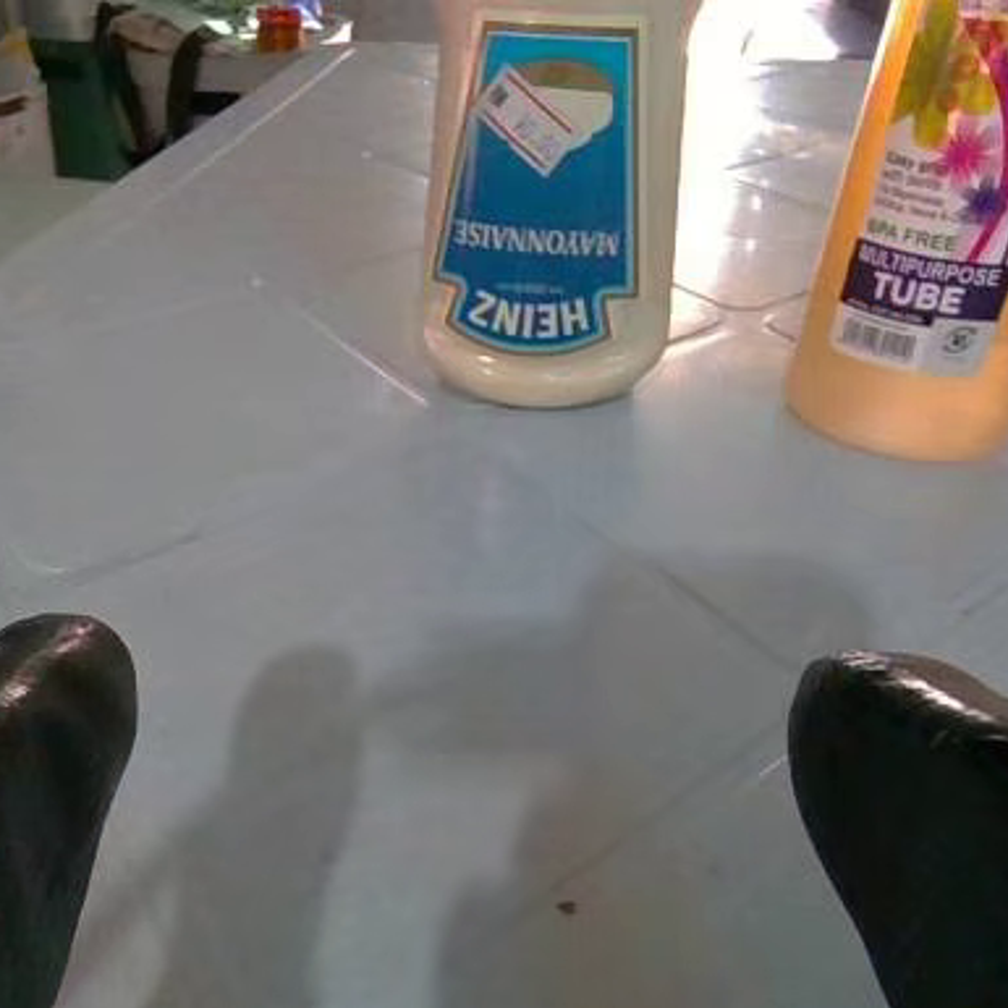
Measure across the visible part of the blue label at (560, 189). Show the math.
True size: about 4.0 cm
Endpoints: (451, 185), (635, 192)
Size in pixels = sqrt((635 - 451)^2 + (192 - 185)^2) = 184 px
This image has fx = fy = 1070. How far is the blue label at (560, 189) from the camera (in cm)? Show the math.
Distance = focal length * true size / size in pixels = 1070 * 4.0 / 184 = 23.3 cm
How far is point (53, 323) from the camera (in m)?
0.306
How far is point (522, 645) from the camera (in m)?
0.193
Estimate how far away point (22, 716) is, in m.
0.079
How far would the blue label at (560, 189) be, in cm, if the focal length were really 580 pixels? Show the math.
Distance = focal length * true size / size in pixels = 580 * 4.0 / 184 = 12.6 cm
